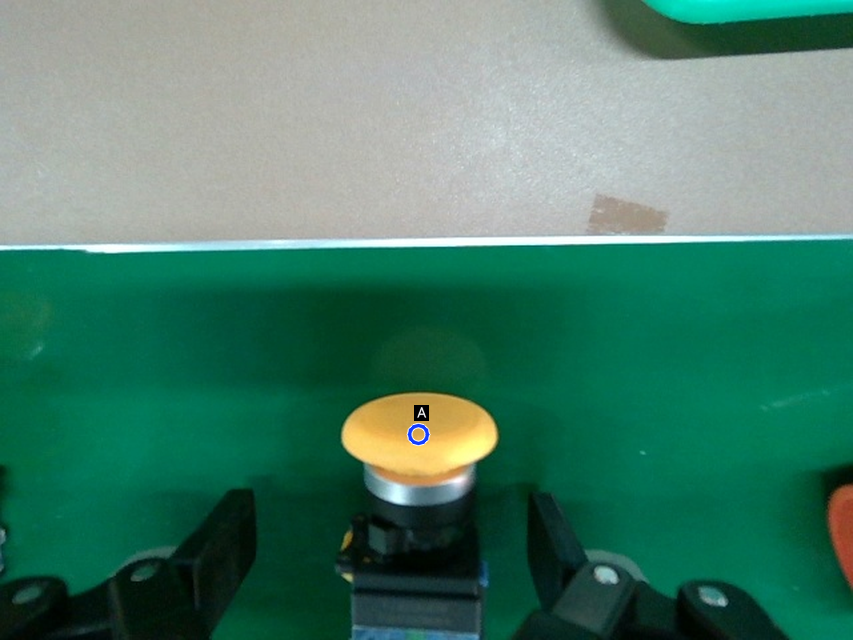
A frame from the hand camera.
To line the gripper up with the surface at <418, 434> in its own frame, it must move 3.7 cm up.
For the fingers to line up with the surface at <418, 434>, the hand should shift 0.8 cm right.
